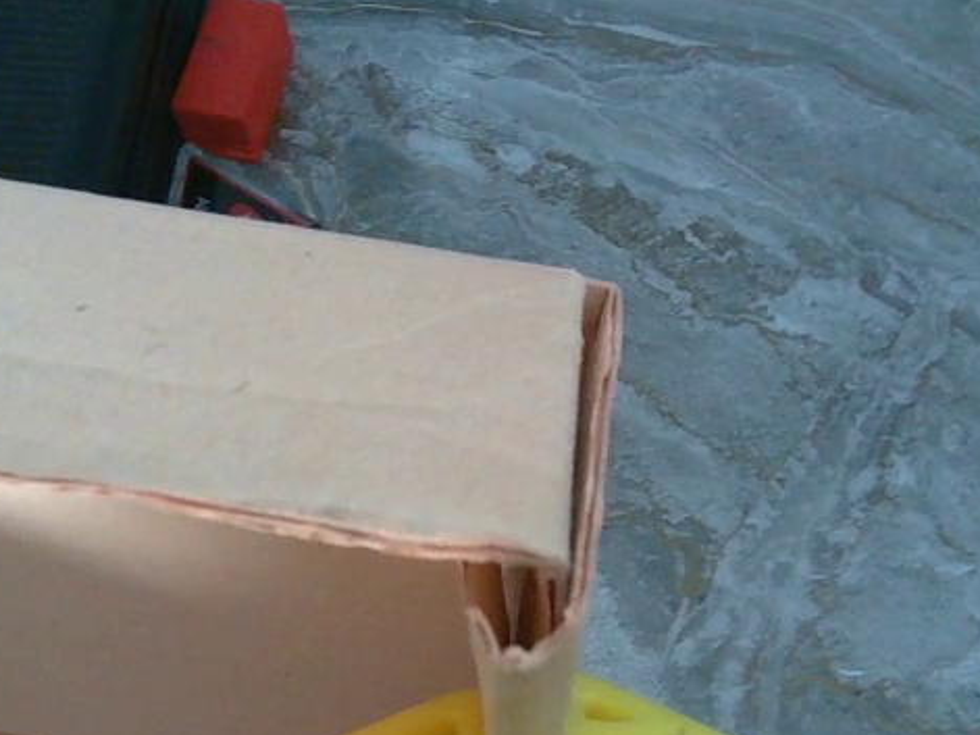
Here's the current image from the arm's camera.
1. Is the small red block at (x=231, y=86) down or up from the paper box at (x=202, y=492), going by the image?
Up.
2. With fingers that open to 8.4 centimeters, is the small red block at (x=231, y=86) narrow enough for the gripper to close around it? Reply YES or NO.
YES.
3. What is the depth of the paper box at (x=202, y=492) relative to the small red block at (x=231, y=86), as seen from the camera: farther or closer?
Closer.
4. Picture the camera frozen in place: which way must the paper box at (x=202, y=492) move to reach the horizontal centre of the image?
Right.
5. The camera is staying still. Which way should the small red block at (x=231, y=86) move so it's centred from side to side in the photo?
Right.
